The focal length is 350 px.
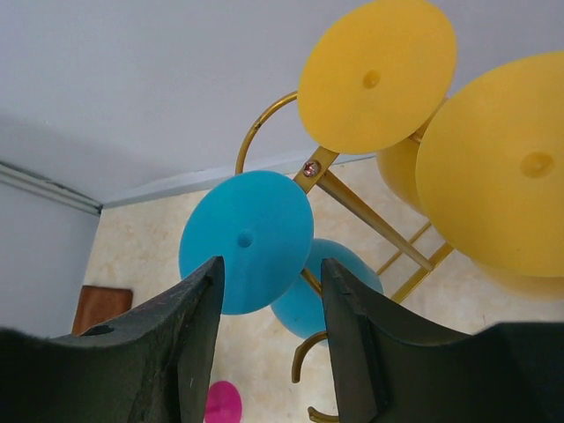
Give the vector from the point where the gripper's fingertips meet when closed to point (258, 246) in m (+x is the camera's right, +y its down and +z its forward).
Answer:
(-0.007, -0.005, 0.017)

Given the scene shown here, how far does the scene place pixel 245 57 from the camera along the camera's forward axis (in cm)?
42.0

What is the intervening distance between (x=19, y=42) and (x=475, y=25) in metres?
0.53

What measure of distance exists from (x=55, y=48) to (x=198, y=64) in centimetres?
18.0

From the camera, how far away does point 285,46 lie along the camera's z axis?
39.7 centimetres

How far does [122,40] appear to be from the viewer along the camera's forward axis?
406 millimetres

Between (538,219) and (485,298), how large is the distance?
34.2 cm

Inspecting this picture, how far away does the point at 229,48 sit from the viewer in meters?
0.41

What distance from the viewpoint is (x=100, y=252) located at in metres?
0.82

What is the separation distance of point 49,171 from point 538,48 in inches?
35.53

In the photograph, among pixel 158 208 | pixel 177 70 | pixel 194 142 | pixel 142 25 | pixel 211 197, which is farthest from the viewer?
pixel 158 208

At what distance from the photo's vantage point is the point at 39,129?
0.61 meters

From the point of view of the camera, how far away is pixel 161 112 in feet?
1.77

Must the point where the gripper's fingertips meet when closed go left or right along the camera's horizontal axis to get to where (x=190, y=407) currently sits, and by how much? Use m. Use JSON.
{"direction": "left", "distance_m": 0.020}

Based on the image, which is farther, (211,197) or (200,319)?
(211,197)

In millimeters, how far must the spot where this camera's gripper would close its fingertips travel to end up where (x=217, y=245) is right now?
38

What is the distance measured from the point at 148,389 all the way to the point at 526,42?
0.47m

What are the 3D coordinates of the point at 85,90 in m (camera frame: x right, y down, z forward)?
(-0.287, -0.181, 0.499)

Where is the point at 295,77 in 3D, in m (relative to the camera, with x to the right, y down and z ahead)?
(0.018, -0.177, 0.443)

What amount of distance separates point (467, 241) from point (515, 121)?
0.04 metres

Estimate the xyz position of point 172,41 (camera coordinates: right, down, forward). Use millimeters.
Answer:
(-129, -203, 404)

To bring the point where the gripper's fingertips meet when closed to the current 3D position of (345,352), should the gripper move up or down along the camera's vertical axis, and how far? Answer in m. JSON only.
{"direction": "down", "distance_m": 0.018}

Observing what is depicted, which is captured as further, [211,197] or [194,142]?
[194,142]

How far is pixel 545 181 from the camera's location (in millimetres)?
107

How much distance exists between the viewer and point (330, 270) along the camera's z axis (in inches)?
4.82

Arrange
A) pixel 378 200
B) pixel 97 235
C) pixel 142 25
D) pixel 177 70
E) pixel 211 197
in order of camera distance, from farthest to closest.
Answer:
pixel 97 235 > pixel 378 200 > pixel 177 70 > pixel 142 25 > pixel 211 197

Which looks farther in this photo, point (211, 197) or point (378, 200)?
point (378, 200)
